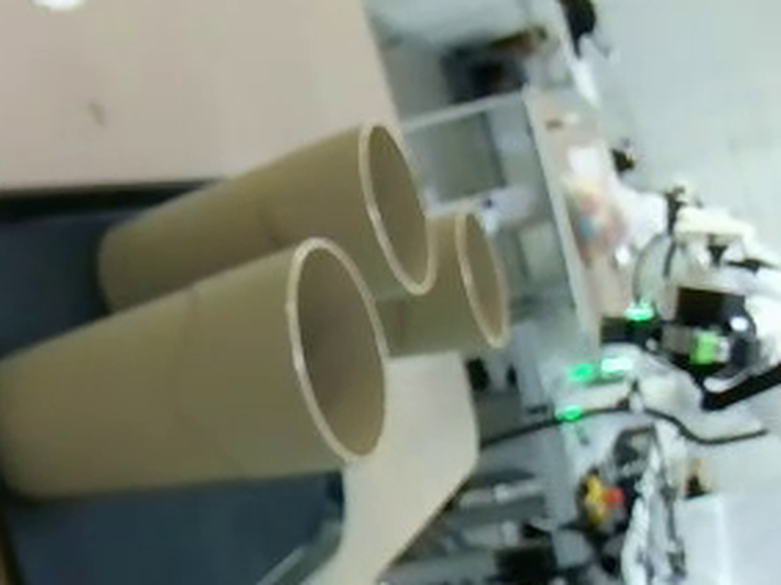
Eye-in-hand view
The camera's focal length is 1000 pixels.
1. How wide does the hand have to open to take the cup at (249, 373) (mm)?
72
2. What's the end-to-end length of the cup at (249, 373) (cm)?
16.8
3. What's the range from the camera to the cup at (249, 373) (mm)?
344
